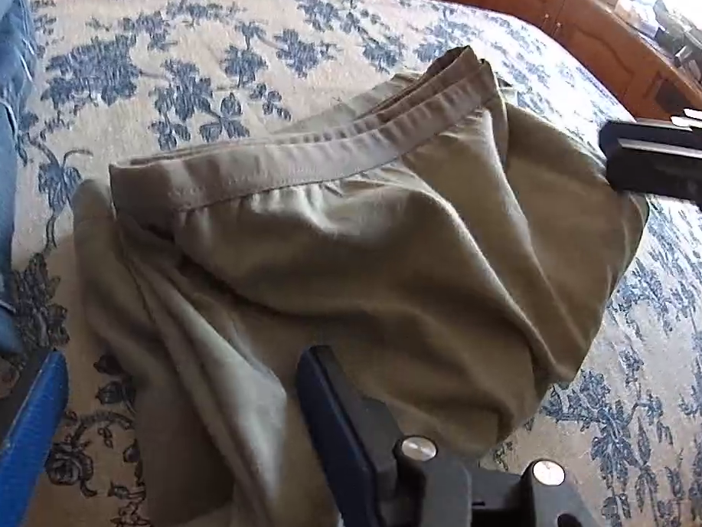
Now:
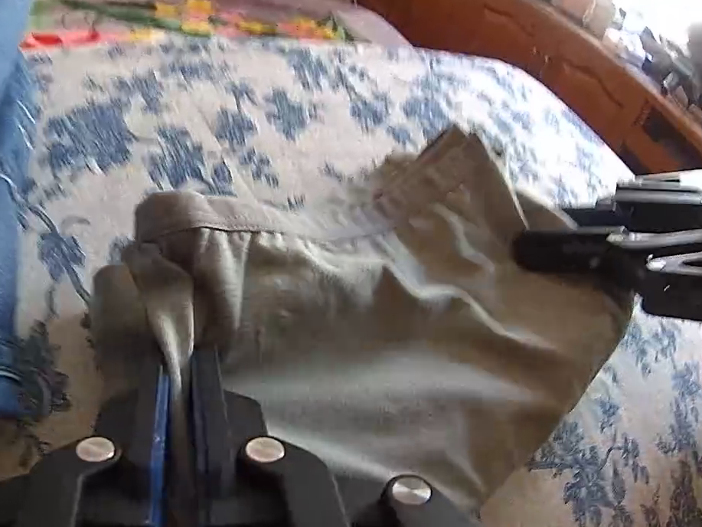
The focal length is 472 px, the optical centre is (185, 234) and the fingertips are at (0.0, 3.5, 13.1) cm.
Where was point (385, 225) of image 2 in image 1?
[395, 153]
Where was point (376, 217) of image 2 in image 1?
[385, 145]
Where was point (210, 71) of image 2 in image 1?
[219, 11]
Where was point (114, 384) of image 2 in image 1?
[116, 316]
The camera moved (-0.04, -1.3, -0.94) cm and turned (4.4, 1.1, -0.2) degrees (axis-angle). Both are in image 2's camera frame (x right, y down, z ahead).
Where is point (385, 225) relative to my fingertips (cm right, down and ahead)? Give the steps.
Same point in image 1: (395, 153)
Lens distortion: too large to triangulate
Estimated depth ~ 17.6 cm
Right of the camera ~ 8.0 cm
Down from the camera ~ -0.4 cm
From the fingertips = (right, down, depth) - fingertips = (8.0, -0.4, 17.6) - (0.0, 3.5, 13.1) = (8.0, -3.9, 4.5) cm
Would closing now pinch that exact spot? no
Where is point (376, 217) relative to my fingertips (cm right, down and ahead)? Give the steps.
Same point in image 1: (385, 145)
Lens distortion: too large to triangulate
Estimated depth ~ 18.1 cm
Right of the camera ~ 7.8 cm
Down from the camera ~ -0.7 cm
From the fingertips = (right, down, depth) - fingertips = (7.8, -0.7, 18.1) - (0.0, 3.5, 13.1) = (7.8, -4.2, 5.0) cm
Would closing now pinch that exact spot? no
